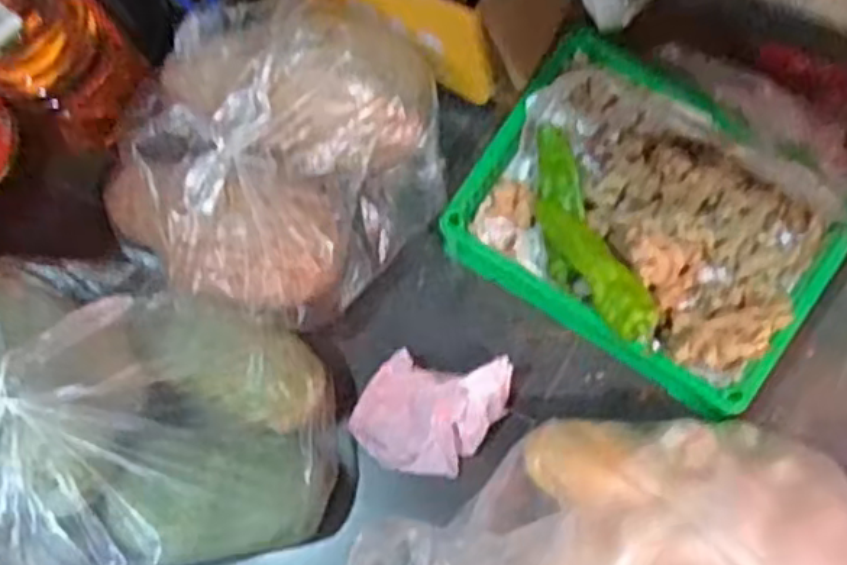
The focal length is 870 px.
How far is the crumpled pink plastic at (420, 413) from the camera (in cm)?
103.9
